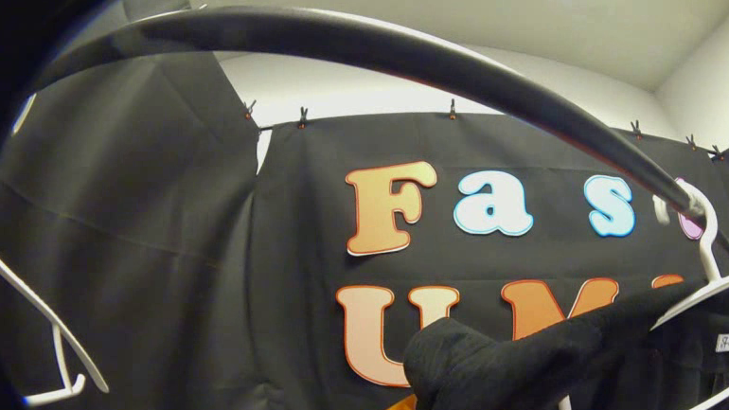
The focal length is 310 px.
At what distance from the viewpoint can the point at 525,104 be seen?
9.3 centimetres

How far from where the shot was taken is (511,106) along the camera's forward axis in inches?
3.72

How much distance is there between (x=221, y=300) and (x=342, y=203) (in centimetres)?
49.6

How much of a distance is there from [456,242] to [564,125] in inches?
28.30

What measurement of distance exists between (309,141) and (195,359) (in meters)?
0.972

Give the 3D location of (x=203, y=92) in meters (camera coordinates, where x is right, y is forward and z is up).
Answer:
(-0.533, 0.805, 0.423)

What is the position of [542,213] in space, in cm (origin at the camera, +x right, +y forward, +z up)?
(51.3, 77.4, -1.3)

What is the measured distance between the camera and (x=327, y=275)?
2.736 ft

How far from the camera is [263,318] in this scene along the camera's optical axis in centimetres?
78.8

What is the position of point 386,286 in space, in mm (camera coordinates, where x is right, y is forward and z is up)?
(54, 754, -238)

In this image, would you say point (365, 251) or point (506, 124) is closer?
point (365, 251)

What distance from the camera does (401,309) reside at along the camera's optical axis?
70.6 cm

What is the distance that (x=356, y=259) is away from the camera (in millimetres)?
831

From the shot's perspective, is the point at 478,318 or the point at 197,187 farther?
the point at 197,187

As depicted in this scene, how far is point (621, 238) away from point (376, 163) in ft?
2.774

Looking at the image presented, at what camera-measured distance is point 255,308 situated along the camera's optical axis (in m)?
0.804

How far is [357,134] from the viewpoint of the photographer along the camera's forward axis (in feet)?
3.899

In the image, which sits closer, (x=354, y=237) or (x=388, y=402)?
(x=388, y=402)

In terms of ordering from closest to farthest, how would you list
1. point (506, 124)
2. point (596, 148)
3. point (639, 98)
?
1. point (596, 148)
2. point (506, 124)
3. point (639, 98)

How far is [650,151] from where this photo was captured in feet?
2.283

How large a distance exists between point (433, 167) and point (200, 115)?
792 mm

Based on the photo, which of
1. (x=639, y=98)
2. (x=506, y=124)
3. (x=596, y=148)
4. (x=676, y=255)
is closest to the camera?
(x=596, y=148)

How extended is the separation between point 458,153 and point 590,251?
0.574 meters
